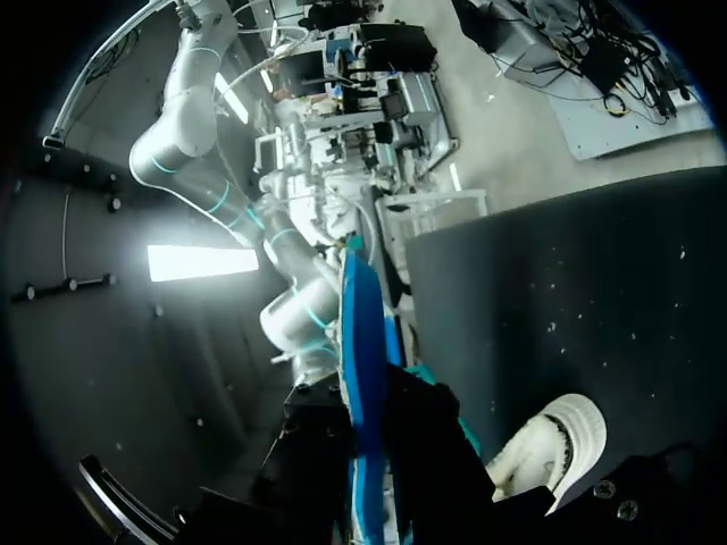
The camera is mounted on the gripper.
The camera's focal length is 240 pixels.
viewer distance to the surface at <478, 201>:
53.9 inches
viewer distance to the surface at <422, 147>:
76.0 inches
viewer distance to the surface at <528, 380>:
8.1 inches
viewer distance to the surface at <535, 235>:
6.9 inches
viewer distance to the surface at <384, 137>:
80.0 inches
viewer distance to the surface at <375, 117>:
68.7 inches
